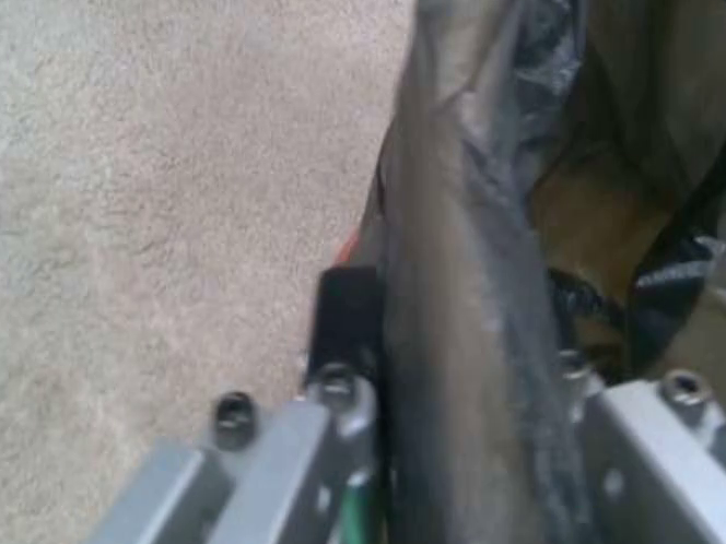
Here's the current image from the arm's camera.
The surface at (22, 197) — depth? Tell me briefly. Answer: The depth is 27.0cm.
Does the gap between the lens and the surface at (25, 460) exceed 11cm? Answer: yes
Give me the range from the camera to the surface at (244, 55). Tell me briefly. Answer: Looks like 34.6cm.
From the surface at (390, 59), how far is the surface at (20, 154)? Tell me briefly. Answer: They're about 23.8cm apart.
Between the surface at (96, 324) and the surface at (244, 55), what's the distance? Tell me briefly. Answer: Close to 15.8cm.
Which is nearer to us in this shot, the surface at (100, 181) or the surface at (390, 59)? Tell me briefly. Answer: The closer one is the surface at (100, 181).
